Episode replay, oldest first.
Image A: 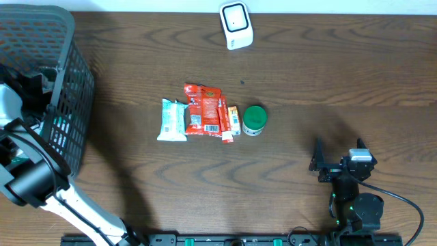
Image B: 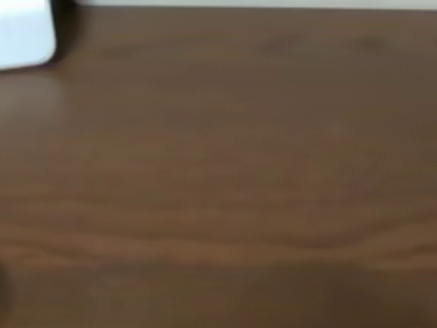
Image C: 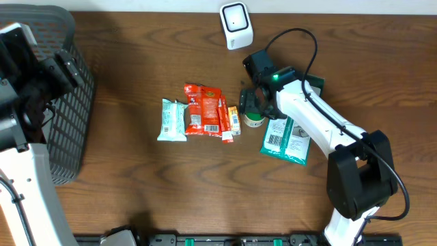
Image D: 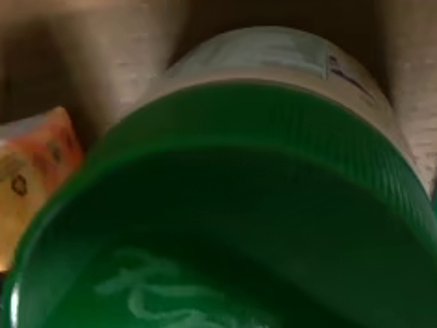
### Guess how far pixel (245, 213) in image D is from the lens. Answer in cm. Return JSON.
{"result_cm": 7.6}

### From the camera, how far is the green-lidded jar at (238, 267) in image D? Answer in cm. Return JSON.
{"result_cm": 7.8}

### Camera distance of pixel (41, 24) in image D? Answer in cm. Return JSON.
{"result_cm": 16.1}

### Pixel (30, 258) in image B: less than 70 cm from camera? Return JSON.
{"result": true}

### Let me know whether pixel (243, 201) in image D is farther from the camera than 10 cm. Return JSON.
{"result": false}

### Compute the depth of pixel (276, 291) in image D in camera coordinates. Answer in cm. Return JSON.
{"result_cm": 7.9}

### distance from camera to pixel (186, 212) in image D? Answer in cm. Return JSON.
{"result_cm": 7.7}

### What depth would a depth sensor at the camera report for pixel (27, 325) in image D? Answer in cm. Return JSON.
{"result_cm": 8.4}

